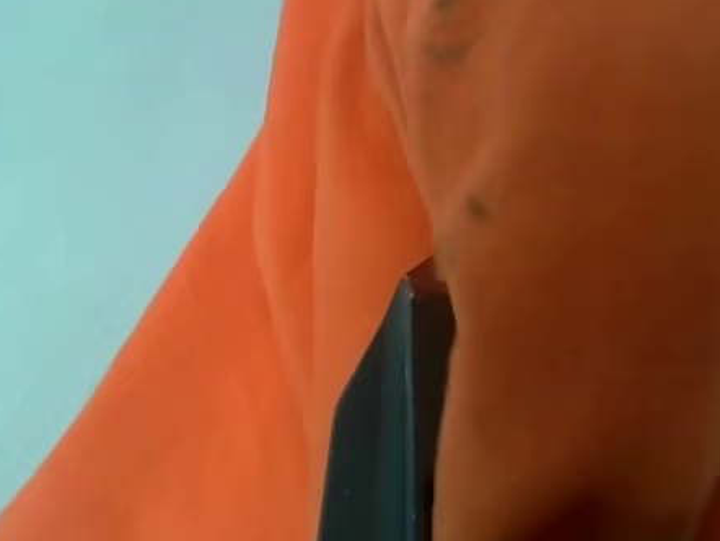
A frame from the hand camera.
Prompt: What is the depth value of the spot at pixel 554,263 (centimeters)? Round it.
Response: 7 centimeters

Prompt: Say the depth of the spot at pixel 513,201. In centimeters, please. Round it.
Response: 7 centimeters

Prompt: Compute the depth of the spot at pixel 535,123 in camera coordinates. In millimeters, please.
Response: 73 millimeters

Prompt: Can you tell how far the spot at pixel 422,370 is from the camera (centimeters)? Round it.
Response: 7 centimeters

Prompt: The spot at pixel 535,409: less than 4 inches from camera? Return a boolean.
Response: True

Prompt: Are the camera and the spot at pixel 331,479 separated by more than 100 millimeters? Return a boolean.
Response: False

